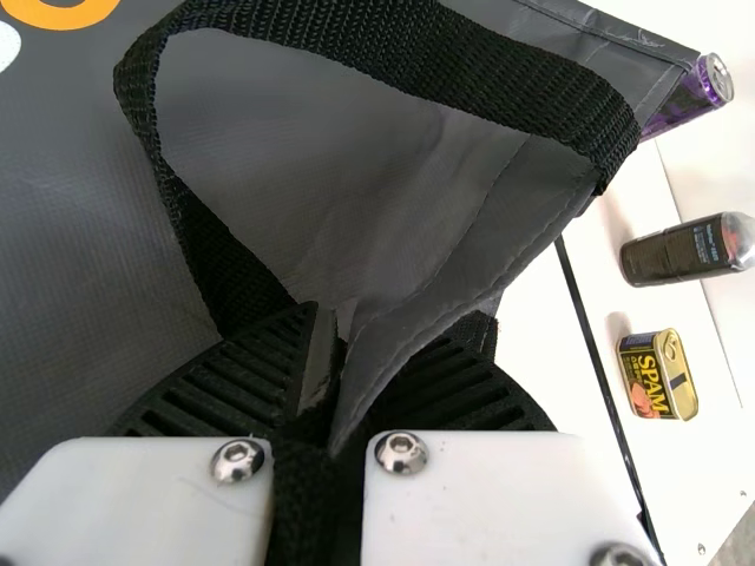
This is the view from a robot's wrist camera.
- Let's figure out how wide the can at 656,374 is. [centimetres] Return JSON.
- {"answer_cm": 6.9}
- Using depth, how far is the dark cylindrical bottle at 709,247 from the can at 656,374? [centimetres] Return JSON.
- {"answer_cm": 14.5}
